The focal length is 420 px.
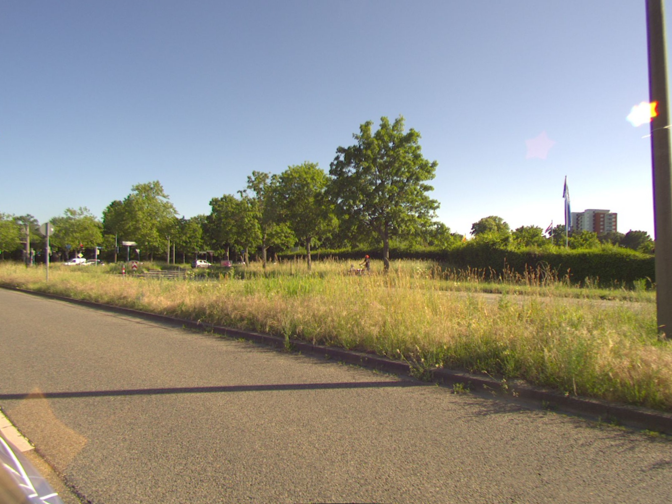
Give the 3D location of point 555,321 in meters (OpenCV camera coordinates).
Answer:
(3.46, 1.07, 6.52)

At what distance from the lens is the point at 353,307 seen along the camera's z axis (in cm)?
754

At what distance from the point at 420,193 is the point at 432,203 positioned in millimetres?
2863

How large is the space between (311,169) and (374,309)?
32.5 meters

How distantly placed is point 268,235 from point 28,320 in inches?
1459

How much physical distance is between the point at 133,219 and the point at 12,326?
58340 millimetres

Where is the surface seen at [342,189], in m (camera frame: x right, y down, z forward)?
(0.53, -4.59, 31.53)

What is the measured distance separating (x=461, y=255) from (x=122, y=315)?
29.0 m

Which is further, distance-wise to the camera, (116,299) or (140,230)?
(140,230)

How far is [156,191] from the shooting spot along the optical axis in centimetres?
6614

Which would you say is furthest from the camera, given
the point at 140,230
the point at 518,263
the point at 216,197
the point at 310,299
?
the point at 216,197

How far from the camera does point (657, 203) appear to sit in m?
5.42

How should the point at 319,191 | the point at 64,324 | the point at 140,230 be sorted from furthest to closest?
1. the point at 140,230
2. the point at 319,191
3. the point at 64,324

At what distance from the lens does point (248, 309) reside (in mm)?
8767

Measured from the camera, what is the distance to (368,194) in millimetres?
33225

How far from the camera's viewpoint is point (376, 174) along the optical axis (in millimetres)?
32113

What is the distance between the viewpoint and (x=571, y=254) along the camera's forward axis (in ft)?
80.7

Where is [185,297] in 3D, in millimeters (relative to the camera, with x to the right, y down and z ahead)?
(-4066, 1182, 11422)

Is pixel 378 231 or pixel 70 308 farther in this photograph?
pixel 378 231

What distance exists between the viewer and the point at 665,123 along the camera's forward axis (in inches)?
212

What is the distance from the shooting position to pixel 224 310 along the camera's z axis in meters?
9.00

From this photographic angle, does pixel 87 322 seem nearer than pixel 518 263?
Yes

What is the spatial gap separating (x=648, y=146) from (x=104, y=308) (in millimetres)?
13247
